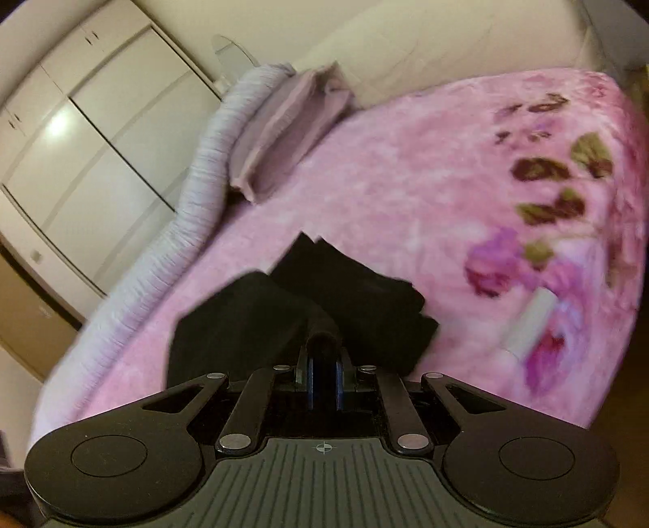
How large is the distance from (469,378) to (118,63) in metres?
2.59

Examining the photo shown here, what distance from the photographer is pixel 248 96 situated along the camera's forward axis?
0.72 meters

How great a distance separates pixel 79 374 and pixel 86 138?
70.84 inches

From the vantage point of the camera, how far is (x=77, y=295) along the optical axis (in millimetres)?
1779

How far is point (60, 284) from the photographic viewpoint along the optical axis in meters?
1.69

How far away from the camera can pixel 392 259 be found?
280 millimetres

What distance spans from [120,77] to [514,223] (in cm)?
249.3

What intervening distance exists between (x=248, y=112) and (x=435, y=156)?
58.8cm

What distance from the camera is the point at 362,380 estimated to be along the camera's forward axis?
96 millimetres

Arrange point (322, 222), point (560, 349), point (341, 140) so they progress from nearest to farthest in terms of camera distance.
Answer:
point (560, 349)
point (322, 222)
point (341, 140)

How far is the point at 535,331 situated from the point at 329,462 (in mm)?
155

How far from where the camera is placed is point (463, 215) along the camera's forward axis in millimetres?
250

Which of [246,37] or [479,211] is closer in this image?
[479,211]

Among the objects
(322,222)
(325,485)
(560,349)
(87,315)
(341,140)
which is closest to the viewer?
(325,485)

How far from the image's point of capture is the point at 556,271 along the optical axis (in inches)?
6.05

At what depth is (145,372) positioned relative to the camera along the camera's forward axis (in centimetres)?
53.2

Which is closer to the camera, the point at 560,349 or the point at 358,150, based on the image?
the point at 560,349

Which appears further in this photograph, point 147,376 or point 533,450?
point 147,376

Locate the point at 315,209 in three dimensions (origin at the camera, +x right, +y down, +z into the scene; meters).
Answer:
(-0.011, -0.126, 0.509)

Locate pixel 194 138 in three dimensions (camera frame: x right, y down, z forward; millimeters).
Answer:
(-914, -1035, 1863)

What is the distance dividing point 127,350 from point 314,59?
1047 mm

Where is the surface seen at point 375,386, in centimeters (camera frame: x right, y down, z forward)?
(1.6, 3.2, 8.9)

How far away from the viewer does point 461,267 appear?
0.21 m
